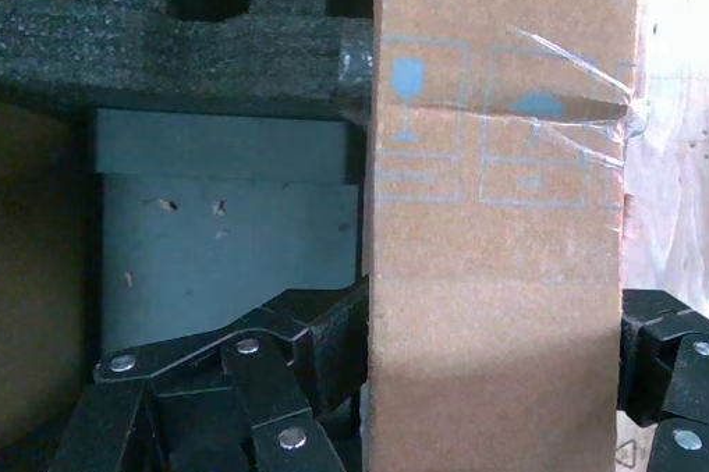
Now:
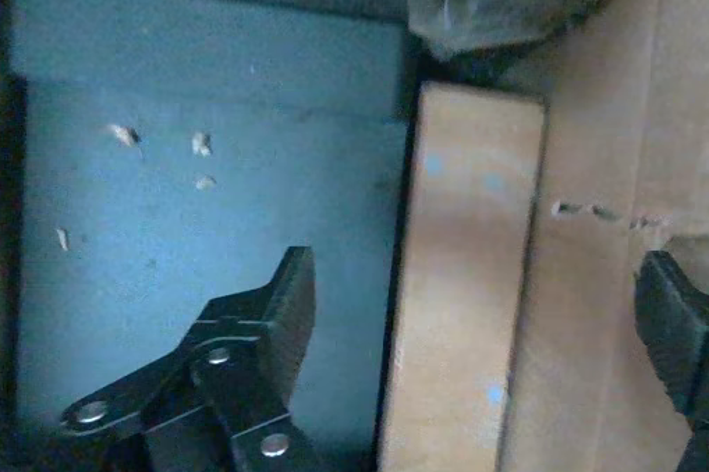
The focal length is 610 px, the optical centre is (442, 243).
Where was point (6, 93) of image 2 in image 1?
[91, 184]
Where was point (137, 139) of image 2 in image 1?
[175, 208]
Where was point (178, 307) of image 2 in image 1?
[208, 320]
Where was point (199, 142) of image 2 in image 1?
[217, 207]
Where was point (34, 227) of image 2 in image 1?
[109, 272]
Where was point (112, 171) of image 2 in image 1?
[160, 231]
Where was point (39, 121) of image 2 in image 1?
[111, 201]
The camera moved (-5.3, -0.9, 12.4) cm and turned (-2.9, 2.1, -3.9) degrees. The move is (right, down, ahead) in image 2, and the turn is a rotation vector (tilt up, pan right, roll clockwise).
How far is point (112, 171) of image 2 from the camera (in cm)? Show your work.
In image 1: (160, 231)
Lens distortion: small
Corrected for the turn = (160, 231) rotated by (2.9, -2.1, 3.9) degrees = (134, 179)
Shift in x = 134 - 112 = 22 px
Pixels from centre = 134 - 442 = -308 px
Depth = (focal length * move right - pixels from centre * move ahead) / shift = (610 * (-5.3) - (-308) * 12.4) / 22 = (-3233 - (-3819.2)) / 22 = 586.2 / 22 = 26.6 cm
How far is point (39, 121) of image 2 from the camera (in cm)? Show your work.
In image 1: (111, 201)
Lens distortion: small
Corrected for the turn = (111, 201) rotated by (2.9, -2.1, 3.9) degrees = (84, 145)
Shift in x = 84 - 39 = 45 px
Pixels from centre = 84 - 442 = -358 px
Depth = (focal length * move right - pixels from centre * move ahead) / shift = (610 * (-5.3) - (-358) * 12.4) / 45 = (-3233 - (-4439.2)) / 45 = 1206.2 / 45 = 26.8 cm
